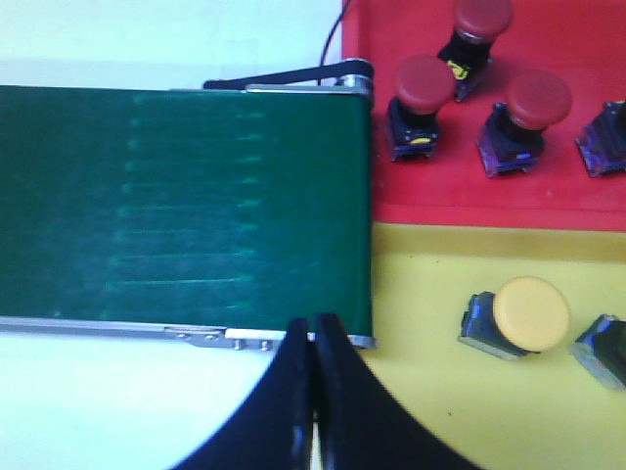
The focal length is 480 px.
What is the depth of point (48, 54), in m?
0.408
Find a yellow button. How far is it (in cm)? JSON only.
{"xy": [531, 312], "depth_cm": 25.0}
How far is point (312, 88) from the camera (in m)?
0.307
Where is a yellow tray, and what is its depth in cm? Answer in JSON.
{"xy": [535, 411], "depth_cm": 30.3}
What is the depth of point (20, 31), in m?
0.416
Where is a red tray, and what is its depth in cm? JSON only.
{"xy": [572, 38], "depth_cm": 39.9}
